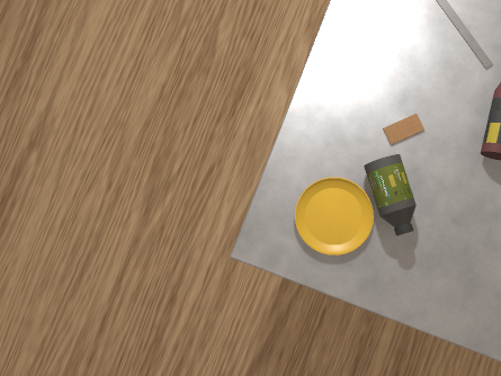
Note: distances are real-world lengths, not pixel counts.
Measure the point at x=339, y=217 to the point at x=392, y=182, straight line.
4.4 inches.
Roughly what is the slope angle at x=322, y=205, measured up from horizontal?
0°.
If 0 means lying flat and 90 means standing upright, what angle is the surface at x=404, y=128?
0°.
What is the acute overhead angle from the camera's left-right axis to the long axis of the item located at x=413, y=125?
24°.
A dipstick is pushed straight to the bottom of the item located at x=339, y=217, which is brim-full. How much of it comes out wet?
0.4 inches.
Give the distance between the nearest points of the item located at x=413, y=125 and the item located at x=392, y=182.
1.0 inches.
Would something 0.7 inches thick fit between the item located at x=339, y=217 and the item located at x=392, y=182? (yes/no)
No.
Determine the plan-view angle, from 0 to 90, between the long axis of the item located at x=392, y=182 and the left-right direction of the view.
74°.
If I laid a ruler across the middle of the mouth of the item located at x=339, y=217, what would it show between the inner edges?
5.0 inches.
